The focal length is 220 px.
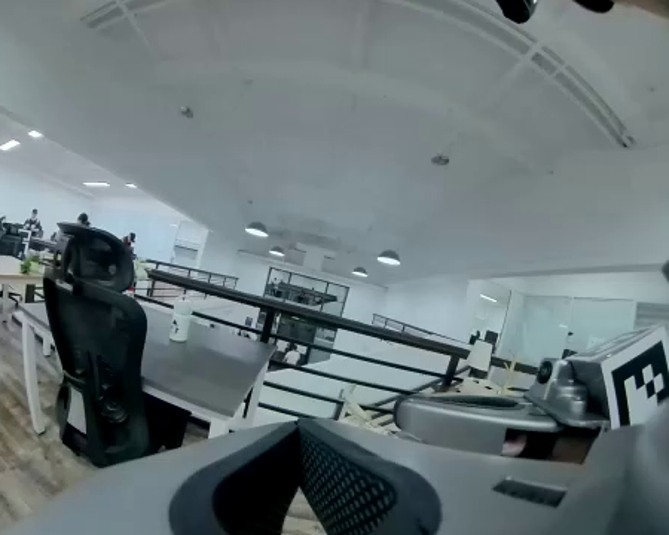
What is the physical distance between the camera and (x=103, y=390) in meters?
0.424

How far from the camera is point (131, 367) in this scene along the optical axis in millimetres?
424

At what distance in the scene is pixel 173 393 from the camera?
479 millimetres

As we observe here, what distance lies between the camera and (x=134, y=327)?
414 mm

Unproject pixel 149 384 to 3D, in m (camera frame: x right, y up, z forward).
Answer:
(-0.555, -0.337, 0.476)

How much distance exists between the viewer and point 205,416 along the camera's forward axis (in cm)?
48.4

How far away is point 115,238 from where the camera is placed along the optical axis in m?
0.419

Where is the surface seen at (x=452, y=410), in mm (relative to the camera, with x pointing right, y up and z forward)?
(78, -86, 117)

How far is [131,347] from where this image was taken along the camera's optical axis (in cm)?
41.5

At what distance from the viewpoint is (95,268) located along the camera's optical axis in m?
0.411

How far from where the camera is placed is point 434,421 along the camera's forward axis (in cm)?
11.9

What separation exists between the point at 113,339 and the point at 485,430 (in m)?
0.770

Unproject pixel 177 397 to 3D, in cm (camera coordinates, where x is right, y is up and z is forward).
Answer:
(-44.6, -36.4, 47.5)
